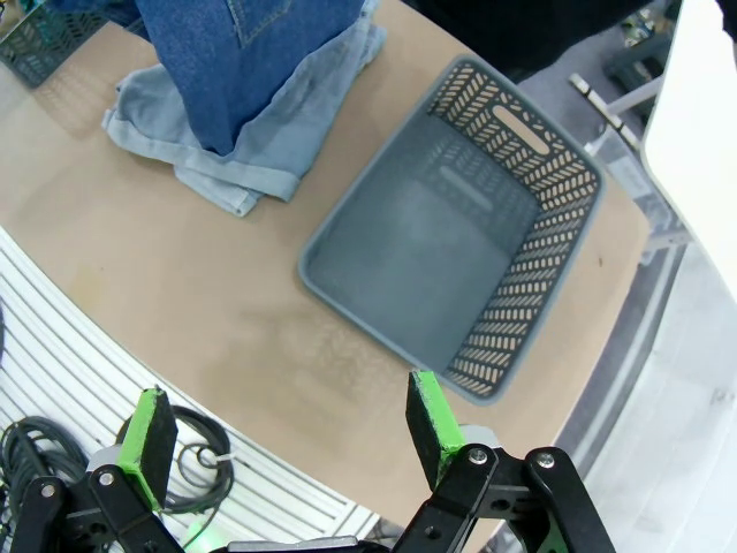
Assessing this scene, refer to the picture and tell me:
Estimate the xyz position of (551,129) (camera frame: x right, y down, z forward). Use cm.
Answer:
(20.2, -17.4, 41.4)

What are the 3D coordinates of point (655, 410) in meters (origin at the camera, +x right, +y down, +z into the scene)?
(1.146, 0.500, 1.346)

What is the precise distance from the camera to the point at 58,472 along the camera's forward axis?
0.465 meters

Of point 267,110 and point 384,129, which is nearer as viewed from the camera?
point 267,110

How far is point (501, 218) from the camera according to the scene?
0.513 m

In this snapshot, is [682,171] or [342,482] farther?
[682,171]

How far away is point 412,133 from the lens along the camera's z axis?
49.8 centimetres

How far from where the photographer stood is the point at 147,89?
390mm

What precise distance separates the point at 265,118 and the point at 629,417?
1746 millimetres

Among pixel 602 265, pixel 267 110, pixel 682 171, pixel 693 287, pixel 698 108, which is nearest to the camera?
pixel 267 110

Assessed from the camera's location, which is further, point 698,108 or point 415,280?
point 698,108

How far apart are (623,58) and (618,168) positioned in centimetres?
69.7

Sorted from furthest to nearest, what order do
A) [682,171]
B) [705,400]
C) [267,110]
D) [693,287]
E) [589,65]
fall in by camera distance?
[589,65], [693,287], [705,400], [682,171], [267,110]

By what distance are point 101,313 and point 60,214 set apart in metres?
0.135

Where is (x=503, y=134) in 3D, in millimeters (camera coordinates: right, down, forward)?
(162, -183, 466)

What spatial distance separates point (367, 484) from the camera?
1.487ft

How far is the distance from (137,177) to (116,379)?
0.298m

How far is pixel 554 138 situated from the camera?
0.422 m

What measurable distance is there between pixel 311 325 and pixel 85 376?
375 millimetres

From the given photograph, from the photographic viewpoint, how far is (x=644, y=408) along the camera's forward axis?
4.629 feet

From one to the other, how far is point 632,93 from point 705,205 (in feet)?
3.945

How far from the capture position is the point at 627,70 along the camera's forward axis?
1698mm

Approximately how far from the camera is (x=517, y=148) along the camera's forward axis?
470mm
